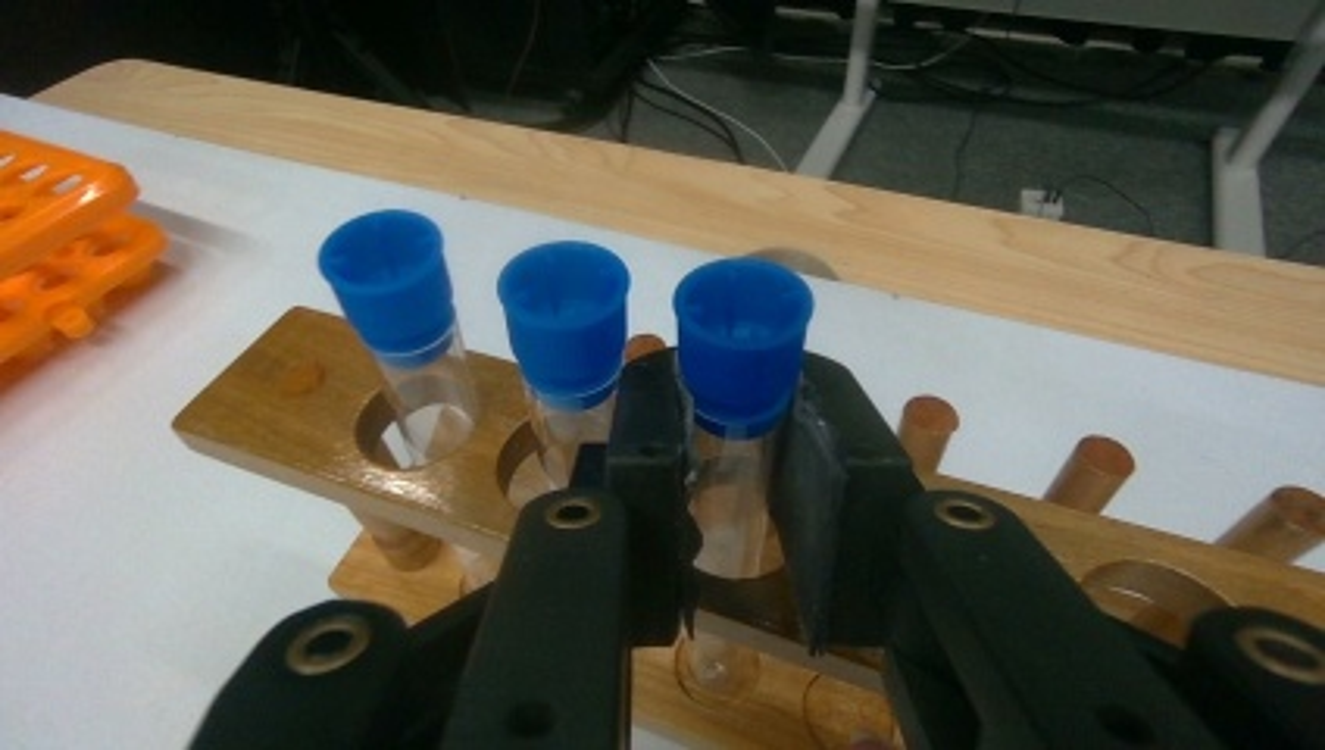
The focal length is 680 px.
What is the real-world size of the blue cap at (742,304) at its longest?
2.0 centimetres.

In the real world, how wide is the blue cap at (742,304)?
1.4 centimetres.

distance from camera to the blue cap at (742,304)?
7.6 centimetres.

